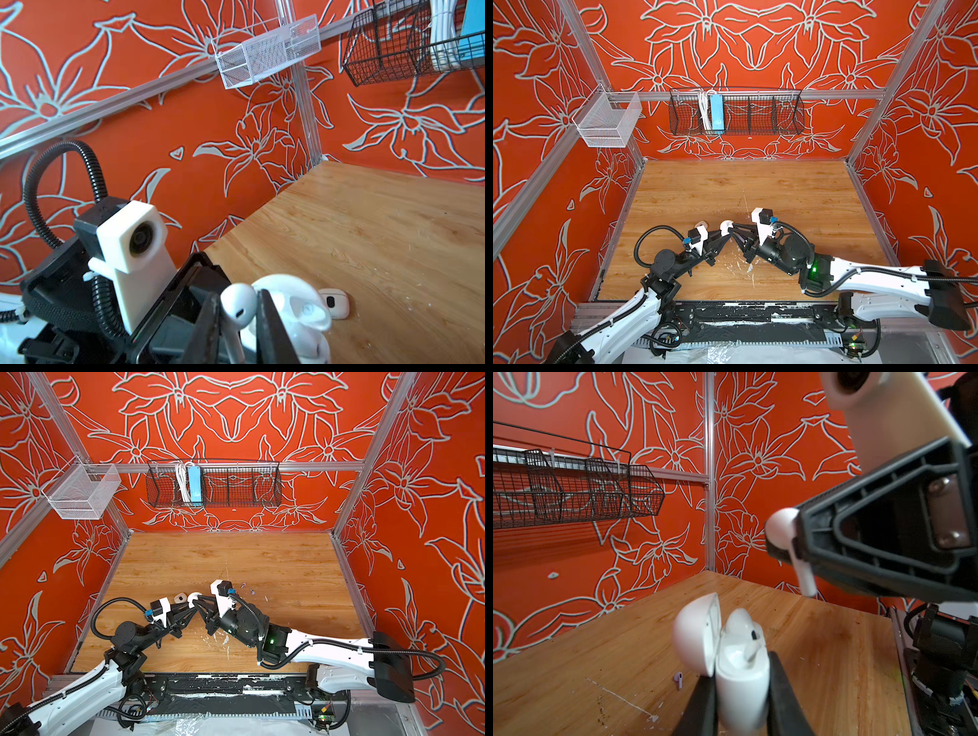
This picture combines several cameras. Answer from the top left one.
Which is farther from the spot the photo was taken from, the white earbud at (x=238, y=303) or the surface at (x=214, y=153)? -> surface at (x=214, y=153)
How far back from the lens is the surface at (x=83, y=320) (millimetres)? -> 172
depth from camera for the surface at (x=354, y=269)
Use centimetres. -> 44.3
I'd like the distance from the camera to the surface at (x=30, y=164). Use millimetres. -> 455
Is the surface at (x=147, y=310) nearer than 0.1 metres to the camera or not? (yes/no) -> no
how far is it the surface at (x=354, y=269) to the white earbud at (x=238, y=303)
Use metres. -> 0.432
